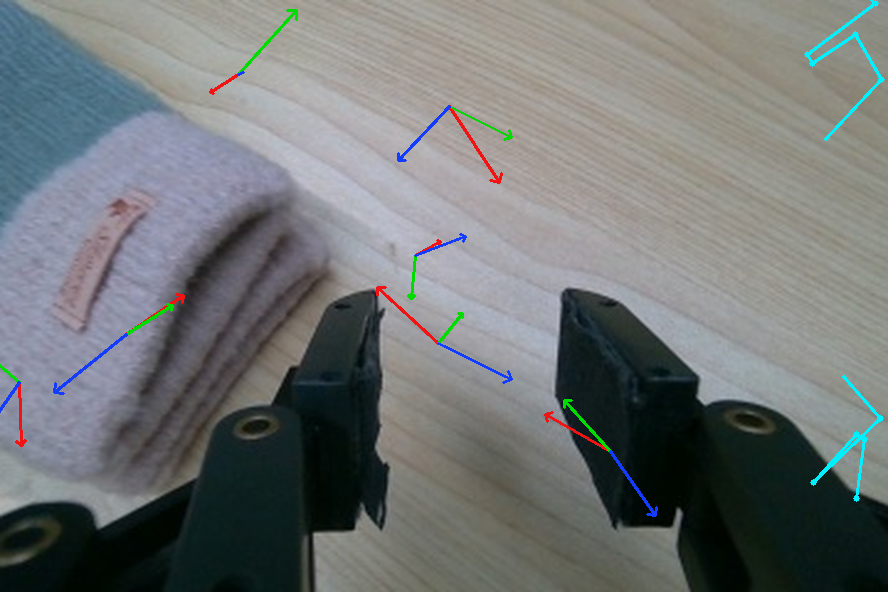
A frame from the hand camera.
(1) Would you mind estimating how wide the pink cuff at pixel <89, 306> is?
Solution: 0.079m
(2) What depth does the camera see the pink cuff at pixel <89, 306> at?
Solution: 0.110m
